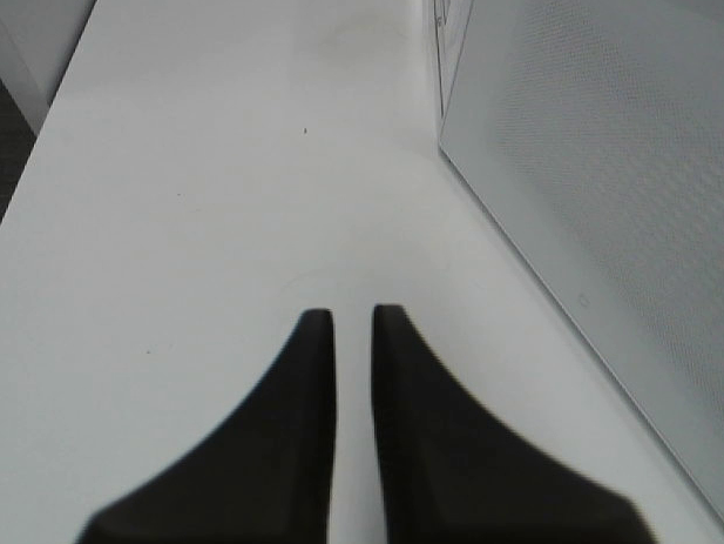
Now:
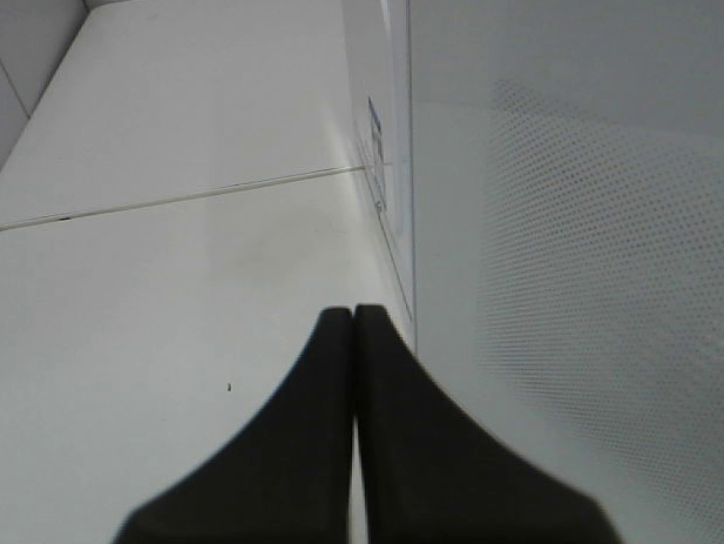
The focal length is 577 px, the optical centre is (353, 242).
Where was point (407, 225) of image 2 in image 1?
[459, 40]
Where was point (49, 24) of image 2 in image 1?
out of view
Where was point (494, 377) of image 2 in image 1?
[488, 160]
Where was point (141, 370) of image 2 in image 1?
[240, 108]
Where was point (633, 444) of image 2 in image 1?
[556, 205]
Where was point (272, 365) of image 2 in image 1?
[334, 126]
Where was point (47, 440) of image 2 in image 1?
[175, 139]
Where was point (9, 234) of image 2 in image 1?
out of view
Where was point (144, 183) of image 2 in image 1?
out of view
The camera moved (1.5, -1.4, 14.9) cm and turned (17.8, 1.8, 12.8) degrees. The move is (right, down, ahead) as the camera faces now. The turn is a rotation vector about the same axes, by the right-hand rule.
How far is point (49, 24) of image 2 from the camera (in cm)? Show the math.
Same point in image 1: out of view, so can't triangulate
Estimated depth ≈ 85.7 cm
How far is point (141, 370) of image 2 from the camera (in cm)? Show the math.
Same point in image 1: (240, 108)
Lens distortion: small
With the camera's turn undone = (240, 108) rotated by (-17.8, -1.8, -12.8) degrees = (216, 318)
Parallax in x = 216 − 141 = 75 px
Pixels from centre = 216 − 353 = -137 px
Depth = (focal length × move right − pixels from centre × move ahead) ÷ parallax = (577 × 1.5 − (-137) × 14.9) ÷ 75 = (865.5 − (-2041.3)) ÷ 75 = 2906.8 ÷ 75 = 38.8 cm
